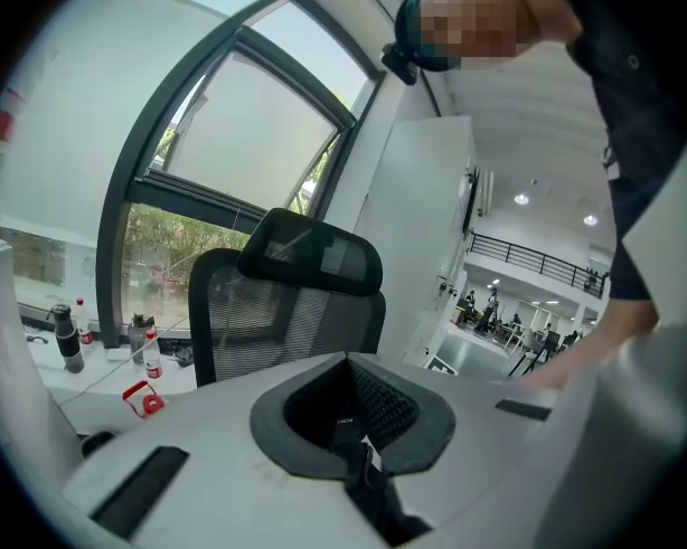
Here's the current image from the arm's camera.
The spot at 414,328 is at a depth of 556 mm.
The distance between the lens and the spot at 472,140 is 553 mm.
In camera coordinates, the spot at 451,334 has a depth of 3286 mm.
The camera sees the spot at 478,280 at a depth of 5786 mm.
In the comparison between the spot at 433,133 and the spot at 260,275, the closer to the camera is the spot at 260,275.
